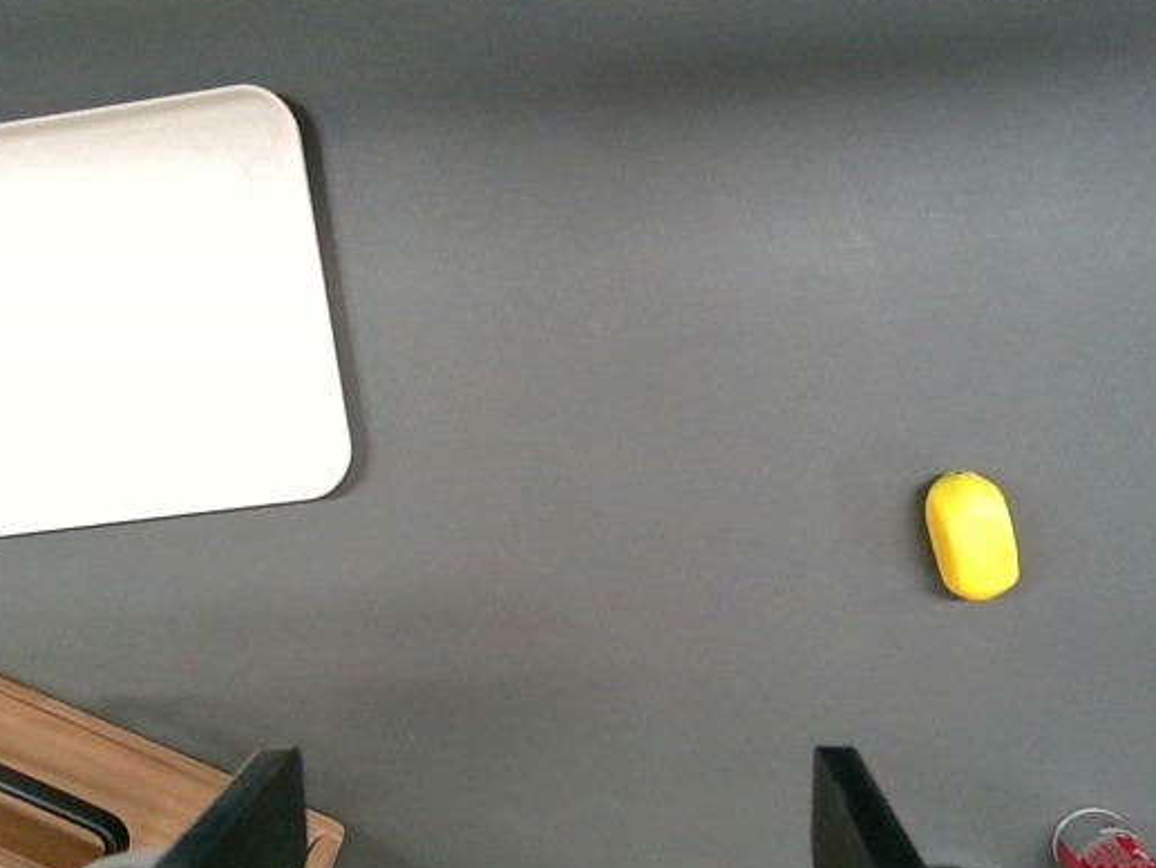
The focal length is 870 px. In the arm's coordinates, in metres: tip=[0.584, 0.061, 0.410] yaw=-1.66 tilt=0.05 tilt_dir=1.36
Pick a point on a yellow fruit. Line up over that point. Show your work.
Yellow fruit: at (967, 513)
Going straight down, the gripper lands at: (624, 473)
Error right in the image ≈ 0.207 m
Error up in the image ≈ -0.024 m
Image right, in the arm's axes = (cos(yaw), sin(yaw)) = (cos(-1.66), sin(-1.66)) = (-0.089, -0.996)
Image up, in the arm's axes = (-sin(yaw), cos(yaw)) = (0.996, -0.089)
Move = error right × image right + error up × image up = 0.207 × (-0.089, -0.996) + (-0.024) × (0.996, -0.089) = (-0.042, -0.204) m
Goal = tip + move = (0.584, 0.061) + (-0.042, -0.204) = (0.542, -0.143) m
Distance to move = √((-0.042)² + (-0.204)²) = 0.208 m
Lined up before the move (within 0.02 m)? 0.208 ≥ 0.02, so no
